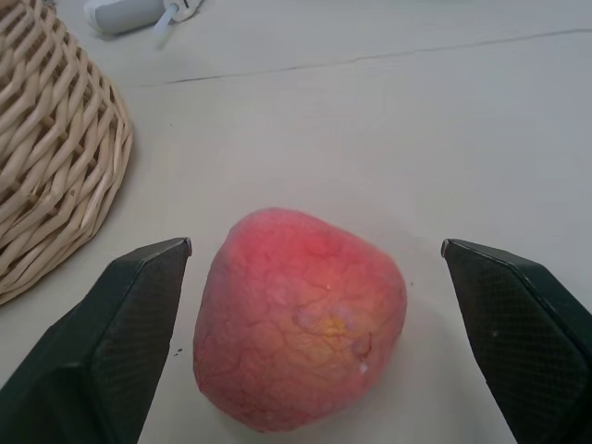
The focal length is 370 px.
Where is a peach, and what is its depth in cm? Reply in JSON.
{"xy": [301, 319], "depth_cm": 8.2}
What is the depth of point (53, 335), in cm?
5.8
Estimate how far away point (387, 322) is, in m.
0.091
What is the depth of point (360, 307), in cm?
8.7
